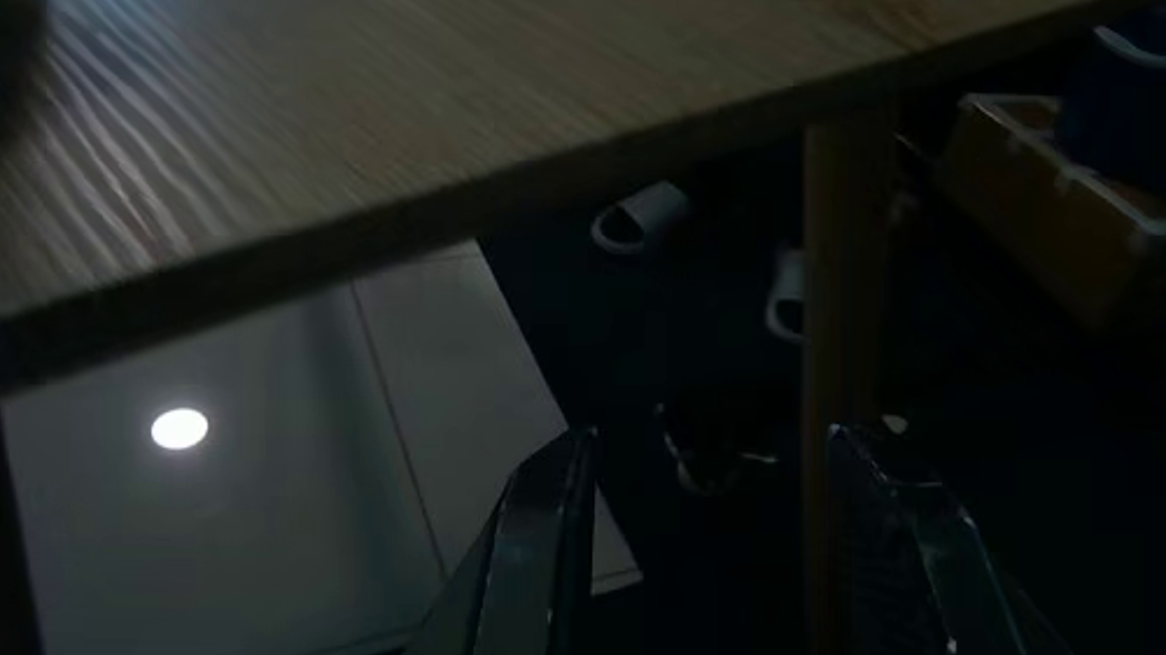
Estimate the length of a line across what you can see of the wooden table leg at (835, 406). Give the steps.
Physical size ≈ 4.8 cm
Endpoints: (803, 406), (877, 406)
Size in the image = 877 − 803 = 74 px
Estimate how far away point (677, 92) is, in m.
0.196
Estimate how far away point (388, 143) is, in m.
0.167
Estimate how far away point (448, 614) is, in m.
0.078
